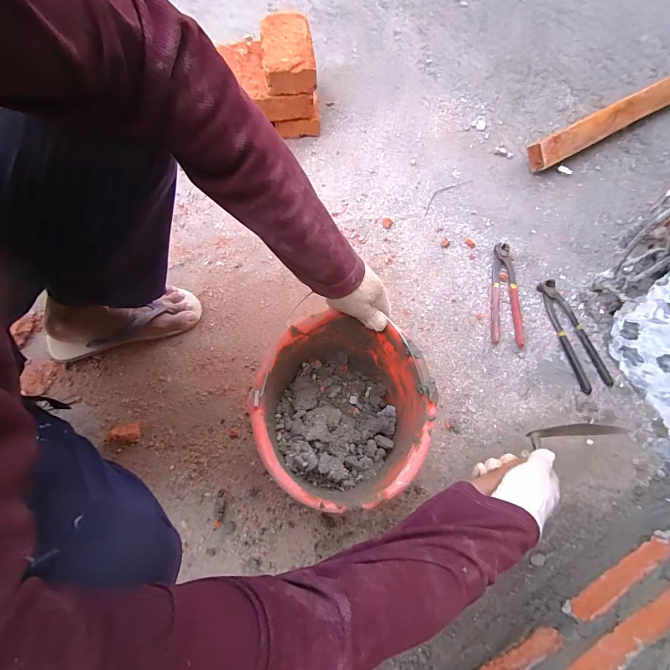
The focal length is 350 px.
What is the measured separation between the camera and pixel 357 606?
25.4 cm

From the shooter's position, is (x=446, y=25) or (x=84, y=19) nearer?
(x=84, y=19)

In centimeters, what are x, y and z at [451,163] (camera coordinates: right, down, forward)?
(27.2, -40.1, 82.7)

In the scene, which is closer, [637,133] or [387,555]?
[387,555]

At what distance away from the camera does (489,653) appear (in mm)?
443

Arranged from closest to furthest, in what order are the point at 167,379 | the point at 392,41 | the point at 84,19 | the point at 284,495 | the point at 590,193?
1. the point at 84,19
2. the point at 284,495
3. the point at 167,379
4. the point at 590,193
5. the point at 392,41

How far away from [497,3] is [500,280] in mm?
985

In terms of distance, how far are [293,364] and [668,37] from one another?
149.6cm

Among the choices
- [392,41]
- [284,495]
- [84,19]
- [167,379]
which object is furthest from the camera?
[392,41]

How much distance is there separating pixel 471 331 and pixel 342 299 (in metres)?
0.337

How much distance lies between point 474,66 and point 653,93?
441mm

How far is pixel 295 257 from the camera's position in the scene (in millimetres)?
384

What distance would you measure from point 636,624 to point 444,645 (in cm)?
23.2

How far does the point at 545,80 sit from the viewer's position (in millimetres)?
954

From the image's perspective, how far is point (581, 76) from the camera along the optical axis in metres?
0.963

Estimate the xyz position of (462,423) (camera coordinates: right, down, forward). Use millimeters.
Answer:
(215, 149, 594)

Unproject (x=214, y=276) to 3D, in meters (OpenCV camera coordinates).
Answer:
(-0.236, -0.114, 0.691)

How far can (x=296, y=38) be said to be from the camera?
0.737 meters

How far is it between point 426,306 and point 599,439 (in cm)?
36.5

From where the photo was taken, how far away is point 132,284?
52.4 cm

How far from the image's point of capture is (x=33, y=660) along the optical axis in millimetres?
134

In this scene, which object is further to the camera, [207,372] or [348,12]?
[348,12]

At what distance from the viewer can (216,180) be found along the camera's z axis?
32.0 cm
